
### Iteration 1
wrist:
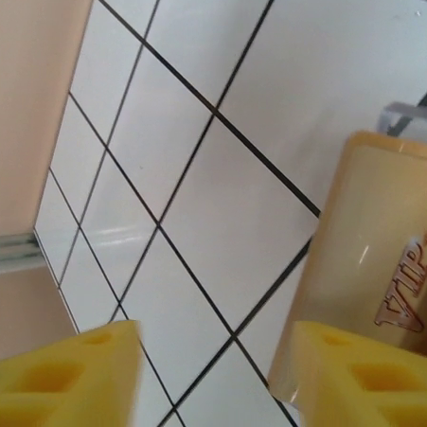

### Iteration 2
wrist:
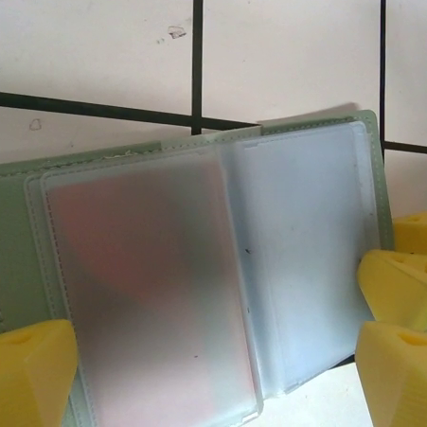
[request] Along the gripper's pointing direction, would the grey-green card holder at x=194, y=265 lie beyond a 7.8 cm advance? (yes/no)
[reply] no
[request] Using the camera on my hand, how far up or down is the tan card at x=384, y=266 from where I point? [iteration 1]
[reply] Around 1.1 cm up, I think.
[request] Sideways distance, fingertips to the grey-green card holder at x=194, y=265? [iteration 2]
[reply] 0.7 cm left or so.
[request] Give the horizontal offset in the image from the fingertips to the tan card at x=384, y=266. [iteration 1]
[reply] 4.6 cm right, roughly.
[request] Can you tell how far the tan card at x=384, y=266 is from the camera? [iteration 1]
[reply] The tan card at x=384, y=266 sits about 10.3 cm away.
